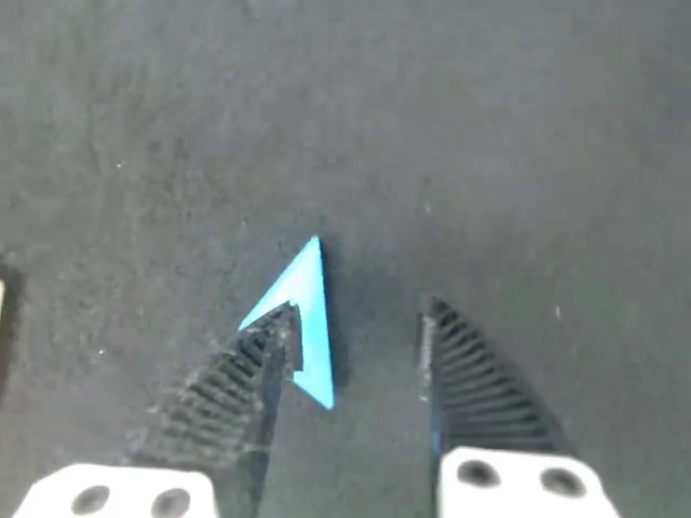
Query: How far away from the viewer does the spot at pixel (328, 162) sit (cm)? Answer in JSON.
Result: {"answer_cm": 13.6}
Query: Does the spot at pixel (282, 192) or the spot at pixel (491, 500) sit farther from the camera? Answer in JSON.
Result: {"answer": "spot at pixel (282, 192)"}
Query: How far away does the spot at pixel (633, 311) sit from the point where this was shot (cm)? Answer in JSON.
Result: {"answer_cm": 15.1}
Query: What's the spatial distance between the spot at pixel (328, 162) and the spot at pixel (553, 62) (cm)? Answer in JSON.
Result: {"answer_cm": 6.7}
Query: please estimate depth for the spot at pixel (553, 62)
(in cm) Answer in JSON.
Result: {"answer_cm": 13.5}
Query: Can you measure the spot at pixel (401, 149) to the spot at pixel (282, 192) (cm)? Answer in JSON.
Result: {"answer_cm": 3.5}
